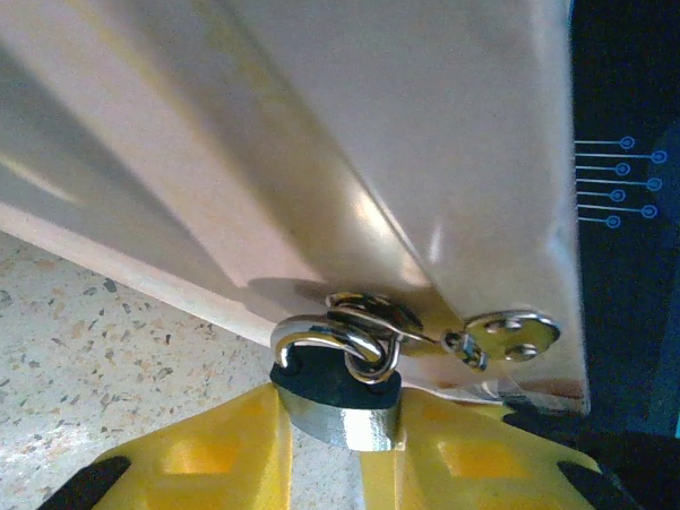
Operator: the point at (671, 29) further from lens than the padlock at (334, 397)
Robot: Yes
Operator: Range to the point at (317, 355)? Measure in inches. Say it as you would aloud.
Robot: Three inches
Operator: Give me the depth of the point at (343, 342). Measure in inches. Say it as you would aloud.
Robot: Three inches
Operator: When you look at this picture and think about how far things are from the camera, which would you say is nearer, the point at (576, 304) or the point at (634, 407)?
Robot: The point at (576, 304)
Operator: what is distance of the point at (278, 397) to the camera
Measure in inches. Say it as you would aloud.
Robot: Three inches
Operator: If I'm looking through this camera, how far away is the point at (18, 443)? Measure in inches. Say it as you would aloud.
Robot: Five inches
